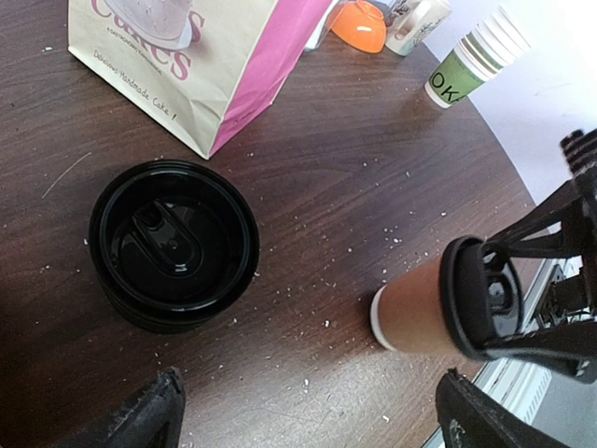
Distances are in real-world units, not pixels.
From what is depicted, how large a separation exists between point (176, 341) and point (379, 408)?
0.568 feet

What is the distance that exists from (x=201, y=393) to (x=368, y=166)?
278 mm

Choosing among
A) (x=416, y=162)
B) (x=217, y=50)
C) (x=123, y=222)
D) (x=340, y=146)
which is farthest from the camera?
(x=416, y=162)

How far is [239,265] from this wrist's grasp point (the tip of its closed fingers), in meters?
0.083

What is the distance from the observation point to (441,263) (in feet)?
0.601

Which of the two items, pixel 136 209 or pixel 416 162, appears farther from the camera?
pixel 416 162

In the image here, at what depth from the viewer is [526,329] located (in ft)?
1.226

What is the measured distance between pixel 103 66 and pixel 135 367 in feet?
0.865

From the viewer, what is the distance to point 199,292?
15.4 centimetres

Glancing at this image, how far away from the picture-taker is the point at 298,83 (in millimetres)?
347

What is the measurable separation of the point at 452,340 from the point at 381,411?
112 millimetres

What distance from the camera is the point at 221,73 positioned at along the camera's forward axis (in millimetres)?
181

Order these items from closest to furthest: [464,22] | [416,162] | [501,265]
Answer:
[501,265] → [416,162] → [464,22]

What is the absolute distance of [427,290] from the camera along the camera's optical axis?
0.634 feet

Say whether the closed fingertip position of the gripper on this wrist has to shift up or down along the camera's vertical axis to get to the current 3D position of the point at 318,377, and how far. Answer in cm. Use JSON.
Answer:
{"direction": "down", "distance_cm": 5.9}

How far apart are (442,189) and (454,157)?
0.096 metres

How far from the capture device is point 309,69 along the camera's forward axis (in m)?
0.370

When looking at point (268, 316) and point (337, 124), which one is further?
point (337, 124)

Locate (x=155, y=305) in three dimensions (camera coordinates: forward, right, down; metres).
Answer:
(0.128, -0.069, 0.033)

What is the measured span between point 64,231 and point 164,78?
0.137m

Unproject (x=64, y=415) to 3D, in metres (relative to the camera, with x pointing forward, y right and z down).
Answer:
(0.136, -0.156, 0.117)

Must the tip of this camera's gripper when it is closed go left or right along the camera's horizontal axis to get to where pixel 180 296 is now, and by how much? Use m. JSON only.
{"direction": "left", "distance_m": 0.067}

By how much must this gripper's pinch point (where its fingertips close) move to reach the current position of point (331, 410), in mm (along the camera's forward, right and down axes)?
(124, 18, 86)

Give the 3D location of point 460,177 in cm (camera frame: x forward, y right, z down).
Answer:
(43.0, 23.0, -8.3)

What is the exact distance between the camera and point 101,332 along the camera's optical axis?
16.9 cm

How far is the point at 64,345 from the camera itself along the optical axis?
0.505ft

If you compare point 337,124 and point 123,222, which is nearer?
point 123,222
